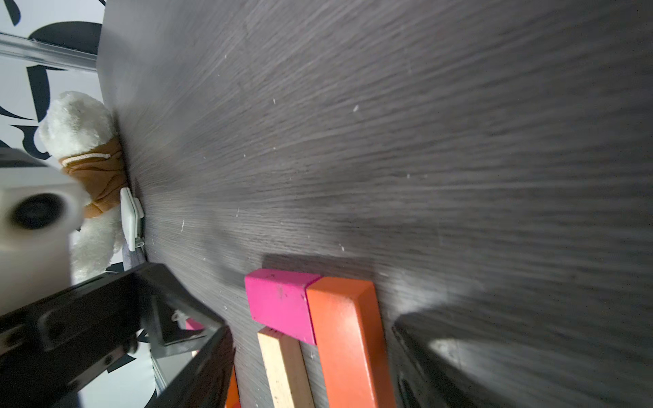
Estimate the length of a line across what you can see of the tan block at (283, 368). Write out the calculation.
True span ≈ 2.5 cm
Edge pixels: (266, 372), (304, 364)
Apparent span = √((304 − 266)² + (372 − 364)²) = 39 px
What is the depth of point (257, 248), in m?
0.16
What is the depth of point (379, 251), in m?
0.09
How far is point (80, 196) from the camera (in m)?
0.12
